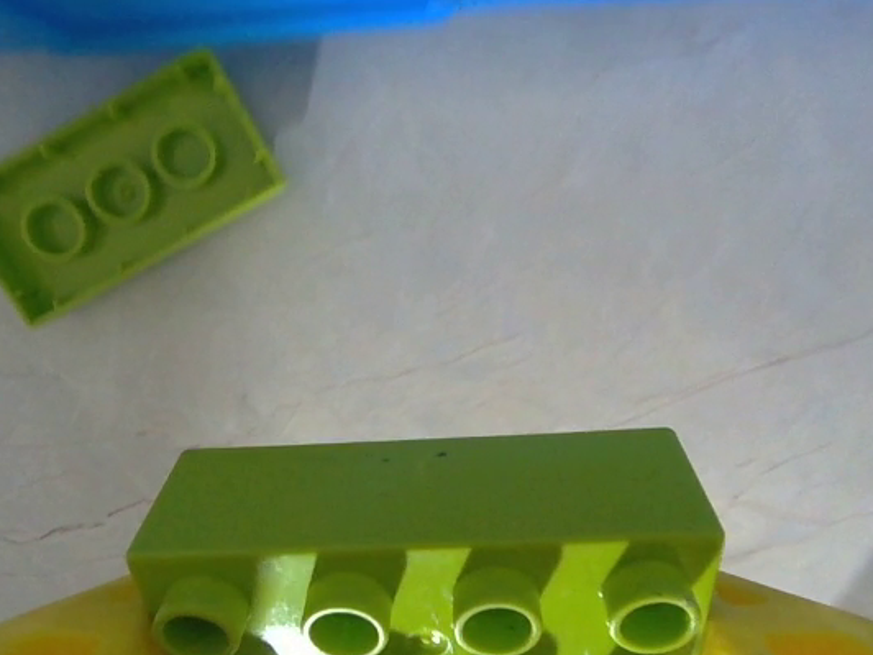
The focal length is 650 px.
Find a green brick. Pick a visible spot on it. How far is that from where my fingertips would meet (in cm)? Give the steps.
Where the fingertips would meet: at (432, 603), depth ≈ 9.3 cm
Green brick: at (161, 164), depth ≈ 13.4 cm
Ahead = object depth - fingertip depth = 13.4 - 9.3 = 4.1 cm
Right of the fingertips ≈ -5.6 cm
Down from the fingertips ≈ -7.6 cm
Total distance = √(ahead² + right² + down²) = √(4.1² + (-5.6)² + (-7.6)²) = 10.3 cm
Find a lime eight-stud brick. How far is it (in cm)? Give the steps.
Position in the image: (496, 583)
Edges: (144, 595), (713, 581)
Apparent size = √((713 - 144)² + (595 - 581)²) = 569 px
Real size ≈ 6.6 cm
Distance from the camera = focal length · real size / apparent size = 650 · 6.6 / 569 = 7.5 cm
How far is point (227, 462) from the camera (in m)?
0.085
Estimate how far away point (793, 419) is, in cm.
17.0
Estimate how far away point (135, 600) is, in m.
0.078
